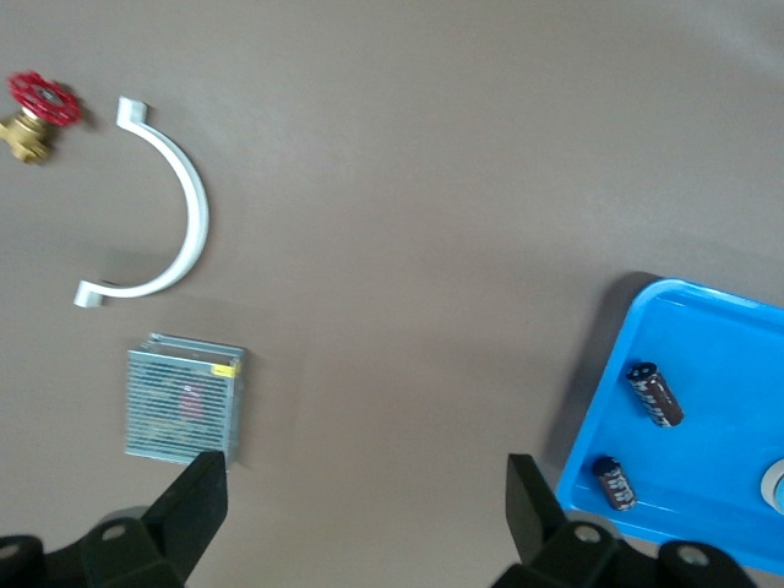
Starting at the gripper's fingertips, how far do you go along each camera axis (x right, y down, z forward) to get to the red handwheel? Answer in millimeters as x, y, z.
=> (-285, -230, 227)
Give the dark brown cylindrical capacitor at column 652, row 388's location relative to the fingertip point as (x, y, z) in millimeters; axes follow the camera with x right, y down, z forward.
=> (254, 23, 284)
